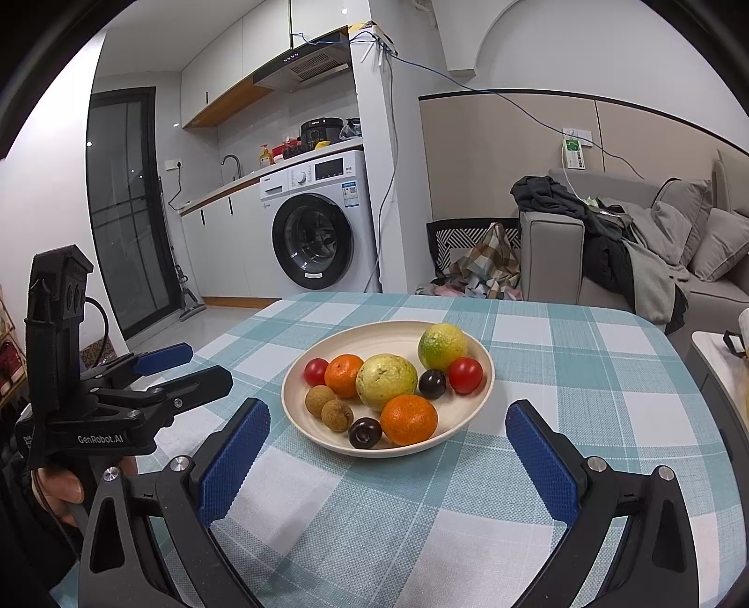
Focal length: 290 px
Set the gripper width for the red tomato at (464, 374): how wide is it (centimeters)? Number only.
3.1
The washing machine or the red tomato at (464, 374): which one is farther away from the camera?
washing machine
quick check: the cream plate or the brown fruit at (318, 395) closer to cam?
brown fruit
